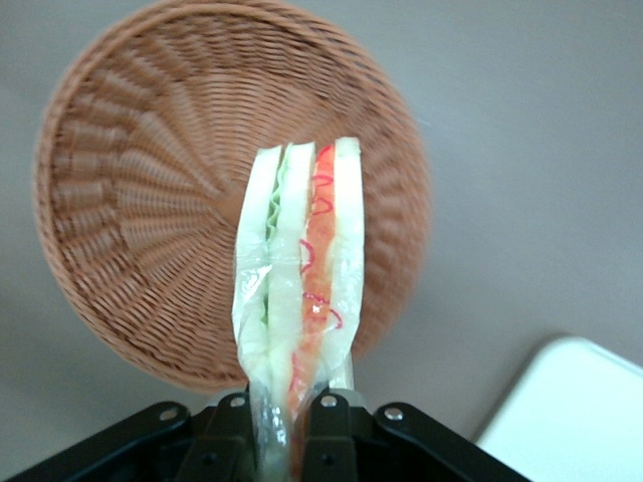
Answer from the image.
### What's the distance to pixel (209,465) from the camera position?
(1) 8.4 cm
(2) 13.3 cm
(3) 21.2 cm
1

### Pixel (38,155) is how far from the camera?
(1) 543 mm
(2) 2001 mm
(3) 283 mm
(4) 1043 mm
3

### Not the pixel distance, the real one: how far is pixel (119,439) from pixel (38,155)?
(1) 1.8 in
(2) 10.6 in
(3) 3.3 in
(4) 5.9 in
2

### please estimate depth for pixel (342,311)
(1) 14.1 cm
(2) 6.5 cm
1

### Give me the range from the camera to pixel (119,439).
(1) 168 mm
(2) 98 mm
2

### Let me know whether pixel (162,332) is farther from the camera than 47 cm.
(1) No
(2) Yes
1

